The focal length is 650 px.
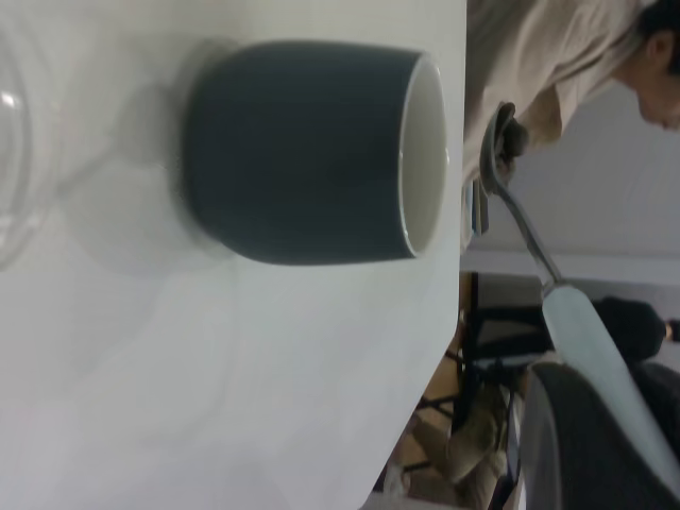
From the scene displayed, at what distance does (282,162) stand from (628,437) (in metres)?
0.153

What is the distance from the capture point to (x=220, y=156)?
0.241 metres

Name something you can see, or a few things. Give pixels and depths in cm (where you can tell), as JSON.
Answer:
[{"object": "grey cup", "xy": [299, 148], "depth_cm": 22.6}, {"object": "person", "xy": [573, 53]}, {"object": "spoon", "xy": [579, 320]}]

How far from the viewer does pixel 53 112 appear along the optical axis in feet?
0.668

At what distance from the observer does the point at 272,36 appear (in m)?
0.324

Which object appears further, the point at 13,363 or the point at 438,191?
the point at 438,191

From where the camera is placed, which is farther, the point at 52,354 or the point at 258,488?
the point at 258,488

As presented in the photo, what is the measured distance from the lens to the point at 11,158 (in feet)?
0.625

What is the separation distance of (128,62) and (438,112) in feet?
0.403

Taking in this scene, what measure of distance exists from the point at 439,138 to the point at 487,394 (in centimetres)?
304.2

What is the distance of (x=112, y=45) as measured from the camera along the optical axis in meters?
0.225

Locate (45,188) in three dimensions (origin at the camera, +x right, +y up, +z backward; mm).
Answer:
(-93, 23, -203)

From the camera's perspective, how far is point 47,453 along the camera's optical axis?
0.701 ft

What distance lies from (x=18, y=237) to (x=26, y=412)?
55 millimetres

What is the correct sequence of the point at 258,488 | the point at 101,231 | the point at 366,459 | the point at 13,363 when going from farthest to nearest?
the point at 366,459, the point at 258,488, the point at 101,231, the point at 13,363

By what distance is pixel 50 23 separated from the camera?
200 mm

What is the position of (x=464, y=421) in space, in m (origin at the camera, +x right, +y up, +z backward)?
(0.545, -0.738, -3.030)

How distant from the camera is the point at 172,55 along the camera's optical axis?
0.255m
